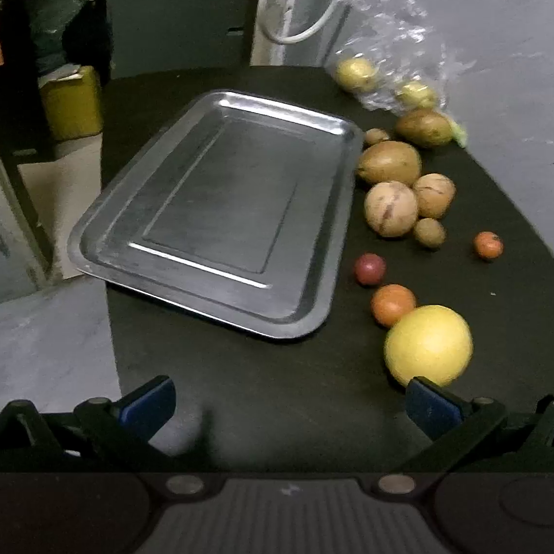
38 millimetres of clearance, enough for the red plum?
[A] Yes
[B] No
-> [A]
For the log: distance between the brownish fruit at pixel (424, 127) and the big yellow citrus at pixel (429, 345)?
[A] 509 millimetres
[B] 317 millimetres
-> [B]
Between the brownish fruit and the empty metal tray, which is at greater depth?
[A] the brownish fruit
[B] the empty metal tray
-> [A]
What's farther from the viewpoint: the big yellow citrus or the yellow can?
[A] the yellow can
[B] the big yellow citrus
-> [A]
